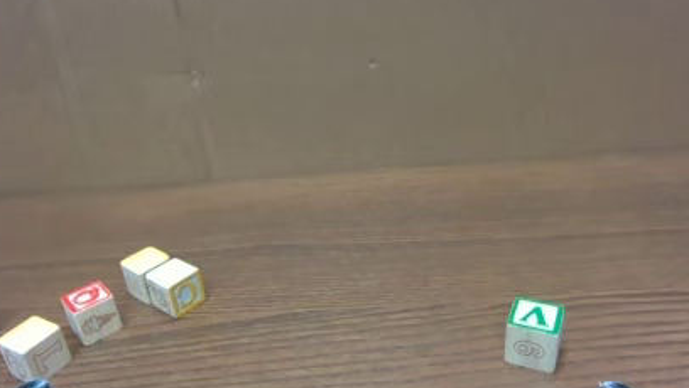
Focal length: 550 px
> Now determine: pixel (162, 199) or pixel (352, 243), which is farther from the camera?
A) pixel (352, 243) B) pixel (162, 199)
B
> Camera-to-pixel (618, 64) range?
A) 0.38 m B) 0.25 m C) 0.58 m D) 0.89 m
C
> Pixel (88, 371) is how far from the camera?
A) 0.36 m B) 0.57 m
A
